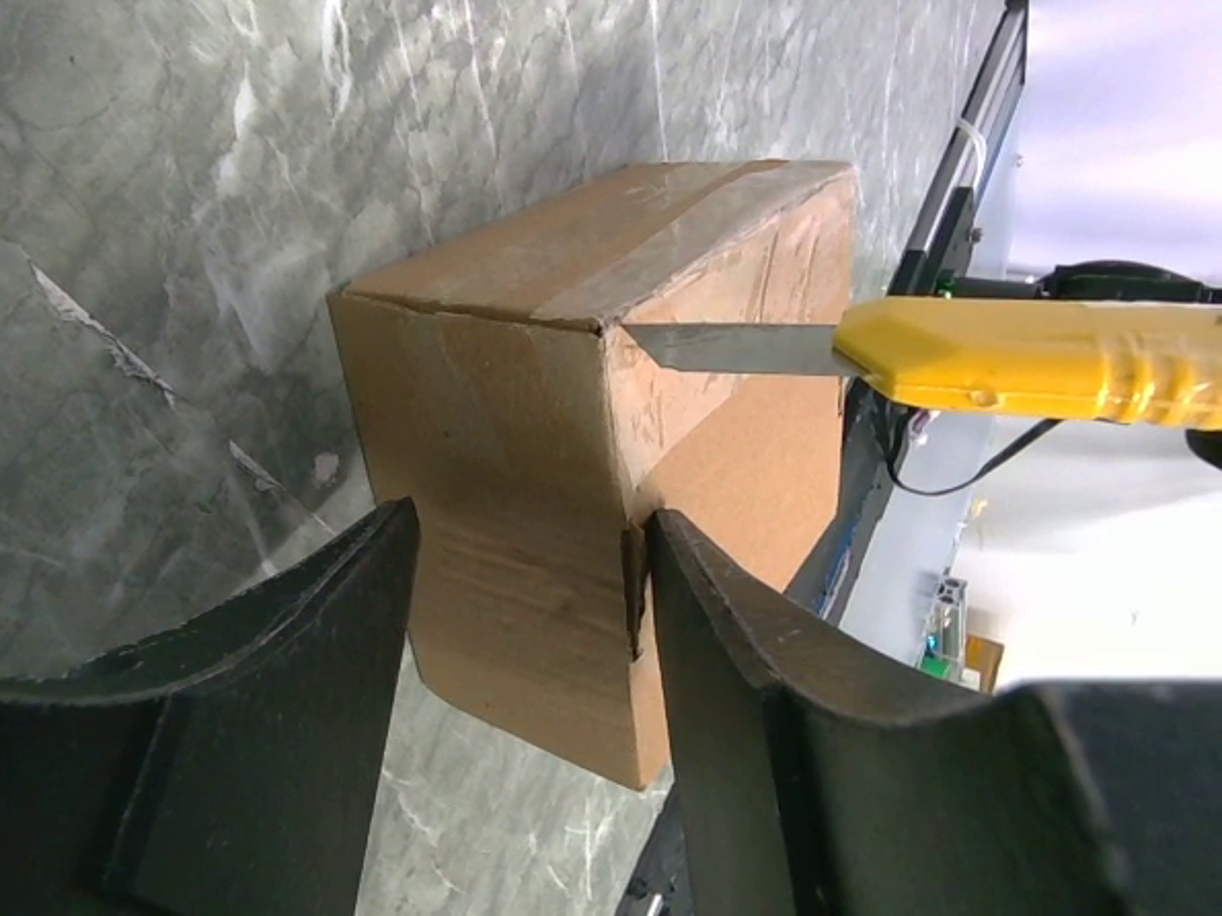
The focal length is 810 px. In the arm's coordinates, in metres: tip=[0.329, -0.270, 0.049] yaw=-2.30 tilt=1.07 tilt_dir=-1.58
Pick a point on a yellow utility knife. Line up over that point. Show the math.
Yellow utility knife: at (1124, 362)
Spot straight below the gripper: (530, 523)
Gap right in the image: about -0.003 m
Gap up in the image: about 0.041 m
Image right, in the arm's axes = (cos(yaw), sin(yaw)) = (cos(-2.30), sin(-2.30)) = (-0.666, -0.746)
Image up, in the arm's axes = (-sin(yaw), cos(yaw)) = (0.746, -0.666)
Move = gap right * image right + gap up * image up = -0.003 * (-0.666, -0.746) + 0.041 * (0.746, -0.666) = (0.033, -0.025) m
Target = tip + move = (0.329, -0.270) + (0.033, -0.025) = (0.362, -0.295) m
Length of the move = sqrt(0.033^2 + (-0.025)^2) = 0.041 m
Already lined up (within 0.02 m)? 0.041 >= 0.02, so no
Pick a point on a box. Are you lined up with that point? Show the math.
Box: at (512, 411)
Spot straight below the gripper: (530, 523)
Gap right in the image: about -0.011 m
Gap up in the image: about 0.024 m
Image right, in the arm's axes = (cos(yaw), sin(yaw)) = (cos(-2.30), sin(-2.30)) = (-0.666, -0.746)
Image up, in the arm's axes = (-sin(yaw), cos(yaw)) = (0.746, -0.666)
Move = gap right * image right + gap up * image up = -0.011 * (-0.666, -0.746) + 0.024 * (0.746, -0.666) = (0.025, -0.008) m
Target = tip + move = (0.329, -0.270) + (0.025, -0.008) = (0.354, -0.278) m
Length of the move = sqrt(0.025^2 + (-0.008)^2) = 0.026 m
Lined up (within 0.02 m)? 0.026 >= 0.02, so no
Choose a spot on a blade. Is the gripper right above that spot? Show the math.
Blade: at (744, 350)
Spot straight below the gripper: (530, 523)
Gap right in the image: about -0.006 m (as if seen from straight overhead; perspective puts the point's pixel right of the landing spot)
Gap up in the image: about 0.038 m
Image right, in the arm's axes = (cos(yaw), sin(yaw)) = (cos(-2.30), sin(-2.30)) = (-0.666, -0.746)
Image up, in the arm's axes = (-sin(yaw), cos(yaw)) = (0.746, -0.666)
Move = gap right * image right + gap up * image up = -0.006 * (-0.666, -0.746) + 0.038 * (0.746, -0.666) = (0.032, -0.021) m
Target = tip + move = (0.329, -0.270) + (0.032, -0.021) = (0.361, -0.291) m
Length of the move = sqrt(0.032^2 + (-0.021)^2) = 0.038 m
Lined up (within 0.02 m)? 0.038 >= 0.02, so no
